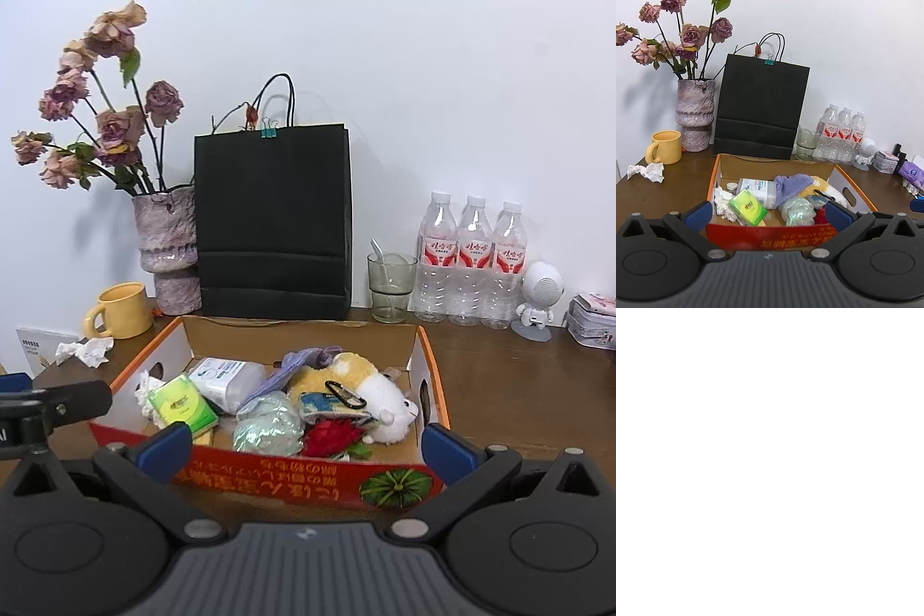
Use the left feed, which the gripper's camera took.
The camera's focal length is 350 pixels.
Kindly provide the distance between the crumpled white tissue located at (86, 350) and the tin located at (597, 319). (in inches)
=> My estimate is 35.9 in.
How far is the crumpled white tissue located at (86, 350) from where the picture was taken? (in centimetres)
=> Maybe 51.4 cm.
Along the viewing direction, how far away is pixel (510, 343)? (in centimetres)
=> Close to 52.9 cm.
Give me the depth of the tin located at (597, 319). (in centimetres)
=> Maybe 48.8 cm.
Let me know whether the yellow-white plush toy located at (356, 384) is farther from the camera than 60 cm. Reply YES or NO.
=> NO
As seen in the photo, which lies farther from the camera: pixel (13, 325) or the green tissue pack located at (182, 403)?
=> Pixel (13, 325) sits farther back.
